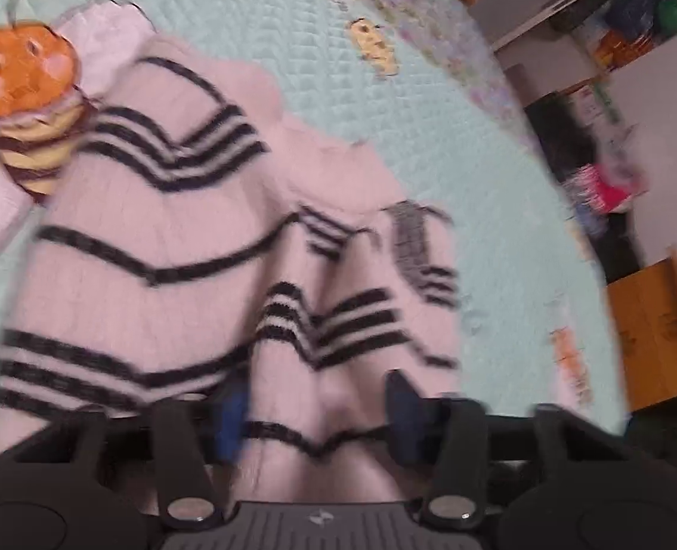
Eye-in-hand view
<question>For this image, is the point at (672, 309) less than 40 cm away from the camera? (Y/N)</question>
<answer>N</answer>
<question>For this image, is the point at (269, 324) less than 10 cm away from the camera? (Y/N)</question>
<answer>N</answer>
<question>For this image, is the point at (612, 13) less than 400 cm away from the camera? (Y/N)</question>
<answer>Y</answer>
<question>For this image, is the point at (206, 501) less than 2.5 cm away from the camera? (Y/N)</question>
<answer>N</answer>
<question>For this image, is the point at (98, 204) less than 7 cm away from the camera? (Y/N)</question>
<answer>N</answer>
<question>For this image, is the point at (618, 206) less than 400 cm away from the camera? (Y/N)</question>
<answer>Y</answer>
